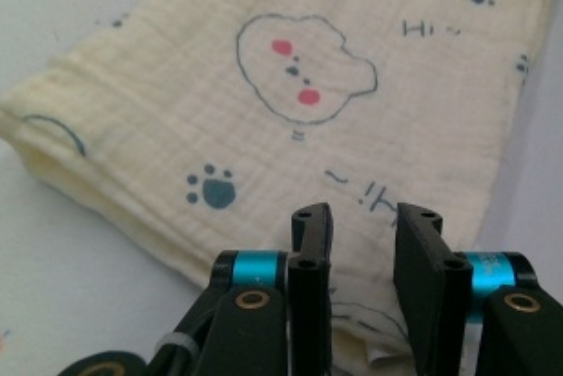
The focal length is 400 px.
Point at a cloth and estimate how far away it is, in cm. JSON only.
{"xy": [232, 112], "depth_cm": 13.3}
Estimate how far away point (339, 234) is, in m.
0.10
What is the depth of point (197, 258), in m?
0.11
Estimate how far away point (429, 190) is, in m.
0.14
